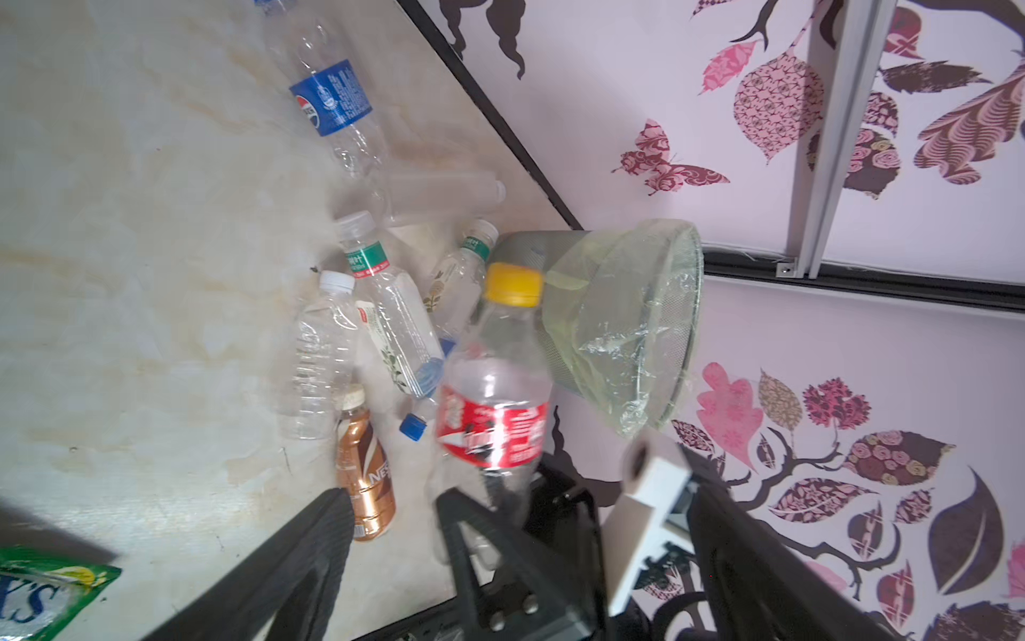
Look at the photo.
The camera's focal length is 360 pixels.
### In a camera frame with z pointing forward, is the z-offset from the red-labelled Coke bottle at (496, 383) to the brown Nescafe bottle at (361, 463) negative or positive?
Positive.

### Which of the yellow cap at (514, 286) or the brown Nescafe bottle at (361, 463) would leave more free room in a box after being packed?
The yellow cap.

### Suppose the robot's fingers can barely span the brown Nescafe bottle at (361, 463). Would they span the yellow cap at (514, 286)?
Yes.

